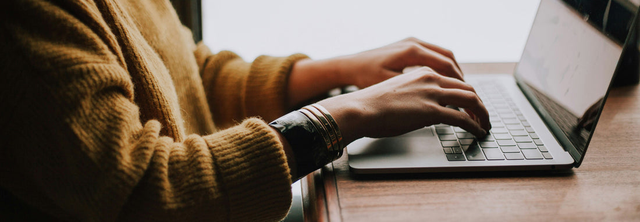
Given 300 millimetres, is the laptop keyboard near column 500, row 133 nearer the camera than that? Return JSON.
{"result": false}
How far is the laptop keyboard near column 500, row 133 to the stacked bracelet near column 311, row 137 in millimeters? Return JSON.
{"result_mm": 202}
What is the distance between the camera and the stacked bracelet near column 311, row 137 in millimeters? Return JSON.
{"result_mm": 468}
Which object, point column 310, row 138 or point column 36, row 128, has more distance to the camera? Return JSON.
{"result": "point column 310, row 138"}
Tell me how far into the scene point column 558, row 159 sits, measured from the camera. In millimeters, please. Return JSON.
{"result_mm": 482}
